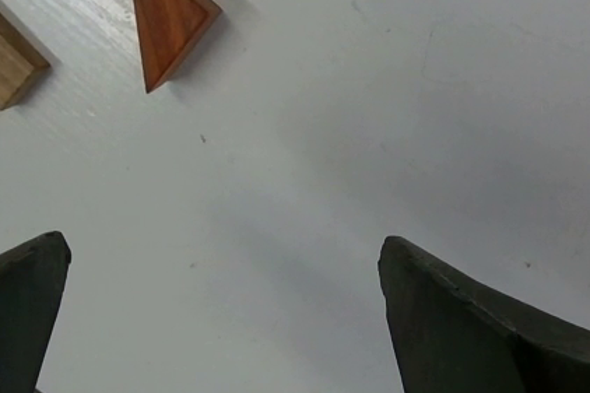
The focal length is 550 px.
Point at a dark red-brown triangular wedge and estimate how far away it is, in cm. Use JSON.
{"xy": [175, 13], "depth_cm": 21.5}
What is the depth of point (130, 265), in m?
0.292
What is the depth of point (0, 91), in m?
0.254
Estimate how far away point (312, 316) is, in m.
0.286
